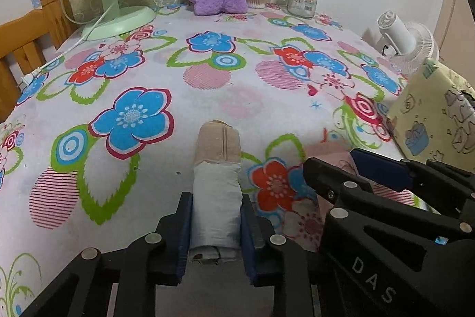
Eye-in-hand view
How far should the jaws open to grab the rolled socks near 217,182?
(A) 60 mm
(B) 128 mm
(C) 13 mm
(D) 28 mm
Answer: D
